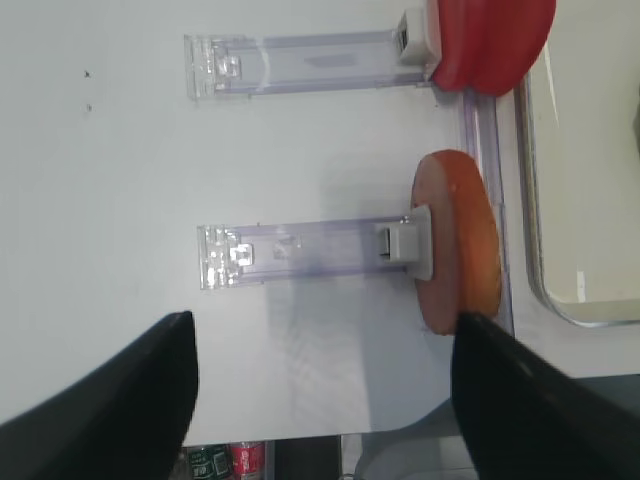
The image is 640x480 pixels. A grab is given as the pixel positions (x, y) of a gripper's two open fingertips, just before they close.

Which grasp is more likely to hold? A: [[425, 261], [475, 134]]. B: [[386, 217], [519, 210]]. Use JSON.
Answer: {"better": "B", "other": "slips"}

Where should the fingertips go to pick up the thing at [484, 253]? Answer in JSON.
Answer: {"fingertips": [[401, 293], [503, 200]]}

